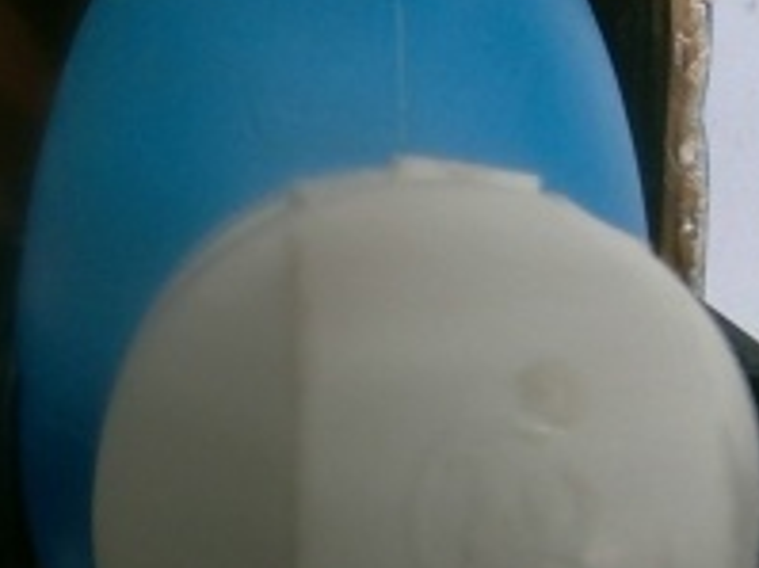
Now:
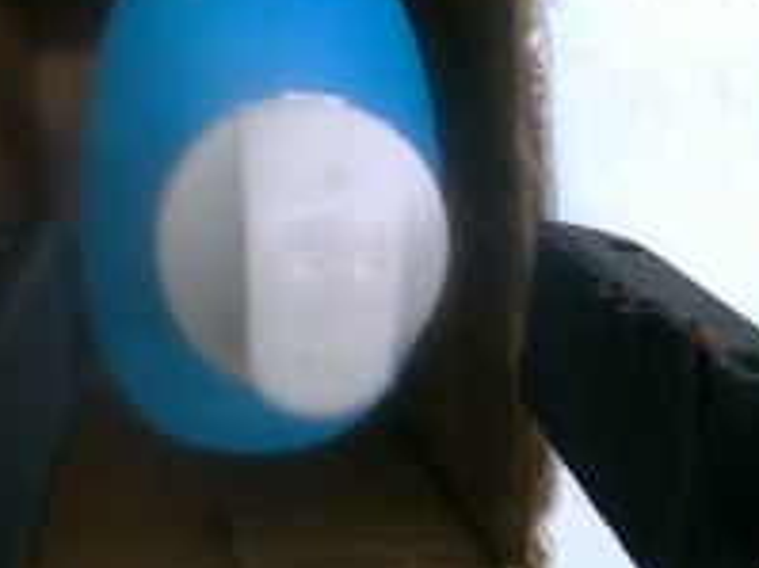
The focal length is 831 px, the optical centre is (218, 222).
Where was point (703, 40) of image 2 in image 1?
out of view
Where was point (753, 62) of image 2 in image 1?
out of view
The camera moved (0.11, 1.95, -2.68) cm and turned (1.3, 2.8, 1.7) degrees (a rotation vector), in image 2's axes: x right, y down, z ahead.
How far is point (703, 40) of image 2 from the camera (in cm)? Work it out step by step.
In image 1: out of view, so can't triangulate
Depth ~ 29.1 cm
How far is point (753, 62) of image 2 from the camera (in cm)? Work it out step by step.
In image 1: out of view, so can't triangulate
Depth ~ 29.3 cm
